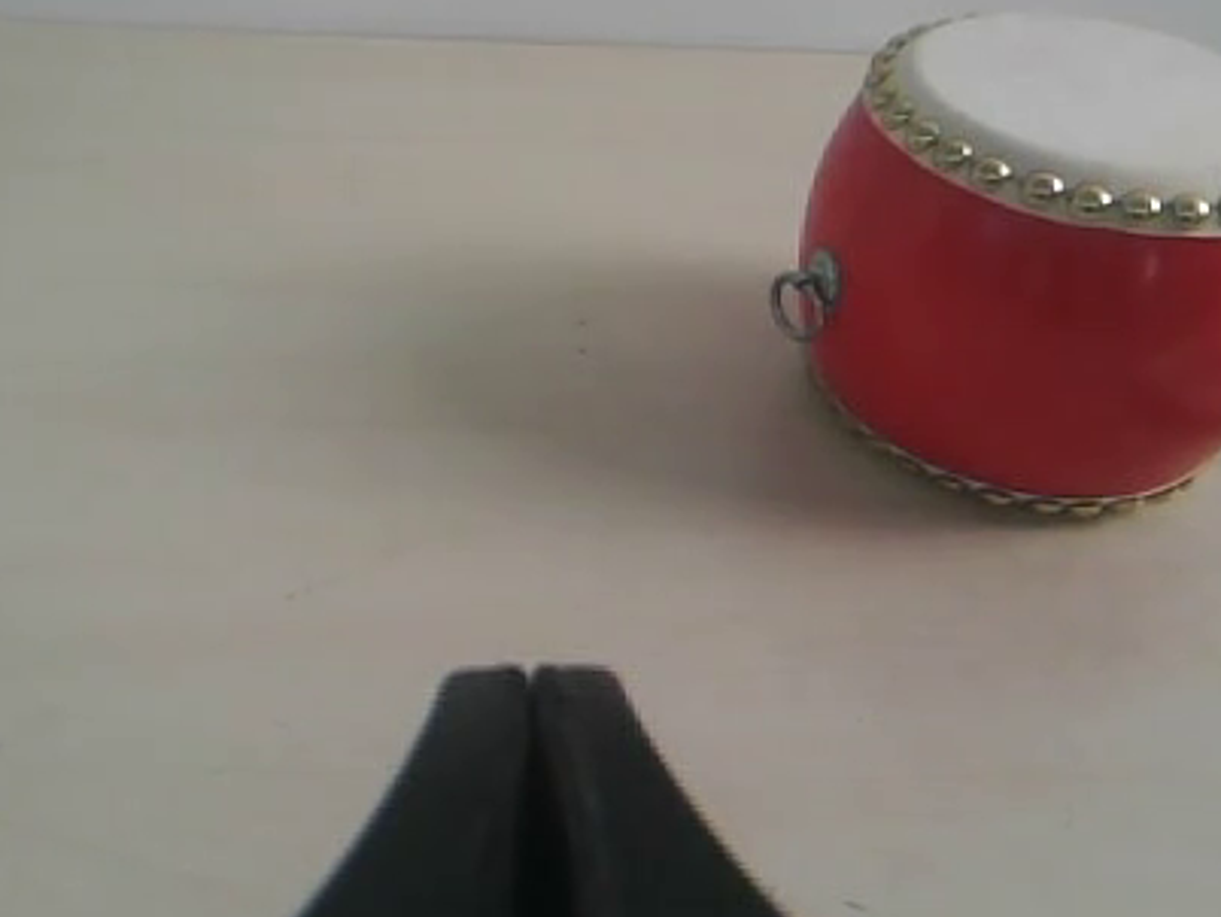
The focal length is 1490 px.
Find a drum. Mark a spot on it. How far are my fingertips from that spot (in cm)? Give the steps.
Where the fingertips would meet: pixel (534, 776), depth ≈ 12.0 cm
Drum: pixel (1049, 293), depth ≈ 37.1 cm
Forward = object depth − fingertip depth = 37.1 − 12.0 = 25.1 cm
Right of the fingertips ≈ 13.1 cm
Down from the fingertips ≈ -5.3 cm
Straight-line distance = √(forward² + right² + down²) = √(25.1² + 13.1² + (-5.3)²) = 28.8 cm
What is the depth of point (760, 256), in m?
0.527
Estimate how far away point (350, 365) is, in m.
0.456
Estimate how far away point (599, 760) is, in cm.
9.8
